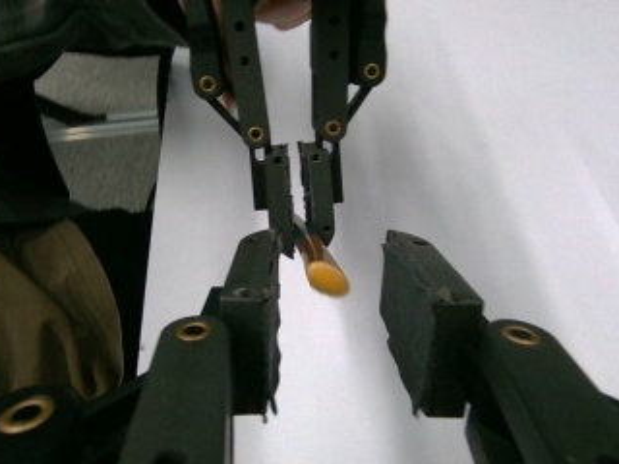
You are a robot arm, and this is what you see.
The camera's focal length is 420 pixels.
Between pixel (496, 432) and pixel (86, 323), how far is it? Answer in a sentence. -> The 3D distance between pixel (86, 323) and pixel (496, 432) comes to 0.334 m.
Say the depth of pixel (115, 263). Answer in a sentence. -> Pixel (115, 263) lies at roughly 0.359 m from the camera.
Farther one, pixel (126, 426) or pixel (347, 147)? Answer in a sentence. -> Of pixel (126, 426) and pixel (347, 147), the more remote from the camera is pixel (347, 147).
Is the distance from the camera to pixel (496, 432) greater than the distance to pixel (310, 78)? -> No
Depth of pixel (544, 354) from the viewer? Answer in a sentence. -> Pixel (544, 354) has a depth from the camera of 0.064 m.
Roughly how far is pixel (544, 354) from pixel (347, 147) in the actual scene? Tell me briefly. -> Straight-line distance, pixel (544, 354) to pixel (347, 147): 0.248 m.
Checking: how far is pixel (86, 323) from my camera right now? Answer in a sentence. -> Along the camera's viewing axis, pixel (86, 323) is 0.325 m out.
